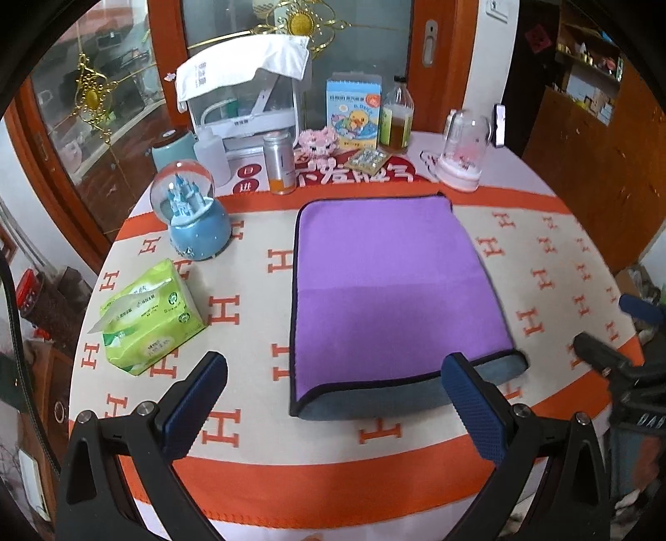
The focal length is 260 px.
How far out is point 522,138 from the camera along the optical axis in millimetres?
1884

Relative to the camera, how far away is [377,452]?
219 millimetres

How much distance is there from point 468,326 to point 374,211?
23.5 centimetres

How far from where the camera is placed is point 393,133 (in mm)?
506

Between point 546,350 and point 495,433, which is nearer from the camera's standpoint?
point 495,433

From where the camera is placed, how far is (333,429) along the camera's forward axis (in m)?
0.235

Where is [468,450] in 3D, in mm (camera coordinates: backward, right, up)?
(-210, 153, -189)

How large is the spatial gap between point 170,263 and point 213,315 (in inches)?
3.58

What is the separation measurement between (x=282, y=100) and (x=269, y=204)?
0.258 metres

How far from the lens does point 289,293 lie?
330 mm

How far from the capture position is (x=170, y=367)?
267 millimetres

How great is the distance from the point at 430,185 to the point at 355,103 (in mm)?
247

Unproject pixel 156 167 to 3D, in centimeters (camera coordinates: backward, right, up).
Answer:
(-42.0, -37.8, 24.7)

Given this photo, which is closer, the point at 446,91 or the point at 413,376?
the point at 413,376

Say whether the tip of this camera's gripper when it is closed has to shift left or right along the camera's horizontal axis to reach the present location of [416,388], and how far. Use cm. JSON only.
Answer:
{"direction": "right", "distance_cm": 8.9}

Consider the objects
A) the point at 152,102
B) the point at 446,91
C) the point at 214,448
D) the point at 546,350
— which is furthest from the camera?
the point at 152,102

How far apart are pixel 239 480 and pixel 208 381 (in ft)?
0.667

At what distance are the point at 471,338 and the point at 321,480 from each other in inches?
9.50

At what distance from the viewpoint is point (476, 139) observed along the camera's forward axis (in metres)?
0.392

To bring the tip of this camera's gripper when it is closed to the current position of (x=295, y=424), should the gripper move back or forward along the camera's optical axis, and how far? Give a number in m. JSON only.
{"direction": "forward", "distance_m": 0.107}

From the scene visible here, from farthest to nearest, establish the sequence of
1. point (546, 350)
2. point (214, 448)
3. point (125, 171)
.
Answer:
point (125, 171) > point (546, 350) > point (214, 448)

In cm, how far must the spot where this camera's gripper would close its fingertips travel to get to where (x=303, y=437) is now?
16.3

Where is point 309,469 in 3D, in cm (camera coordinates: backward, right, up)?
(-20.9, -2.3, -19.1)

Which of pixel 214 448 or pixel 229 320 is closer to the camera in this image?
pixel 214 448

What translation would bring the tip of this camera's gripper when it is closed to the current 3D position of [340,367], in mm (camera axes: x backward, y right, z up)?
(-140, 10, -59)

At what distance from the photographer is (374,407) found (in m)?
0.231

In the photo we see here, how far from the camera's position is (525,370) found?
0.843 feet
